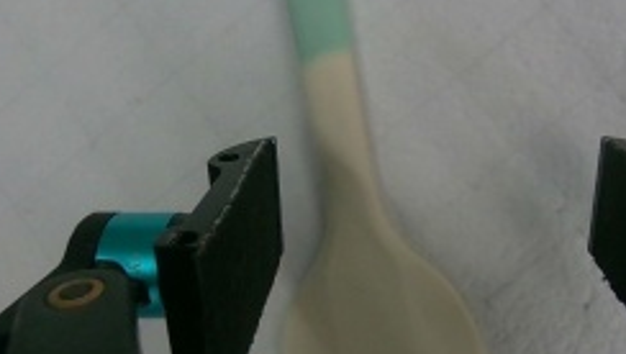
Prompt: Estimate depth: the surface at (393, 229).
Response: Approximately 11.6 cm

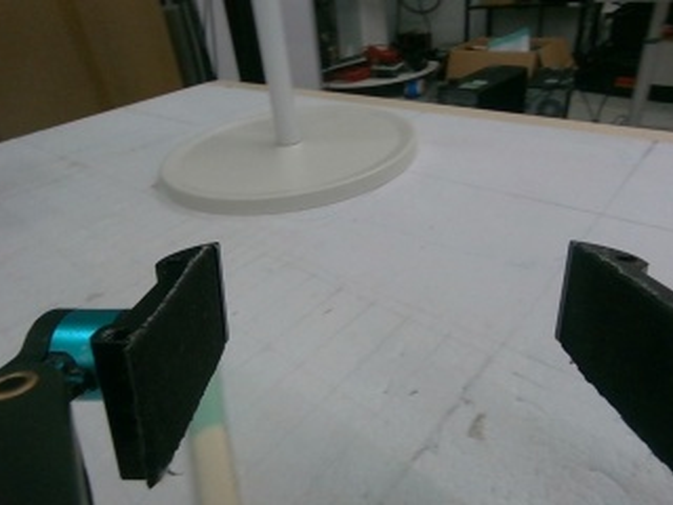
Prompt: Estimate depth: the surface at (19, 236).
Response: Approximately 31.5 cm

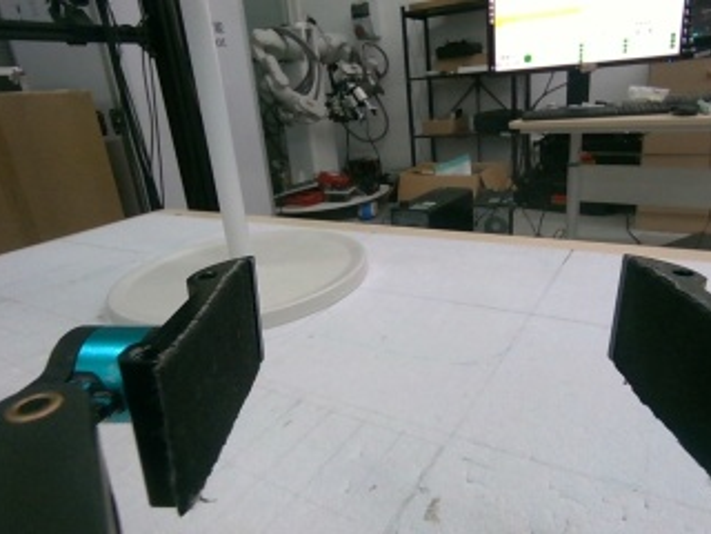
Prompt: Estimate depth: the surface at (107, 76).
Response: Approximately 219.9 cm

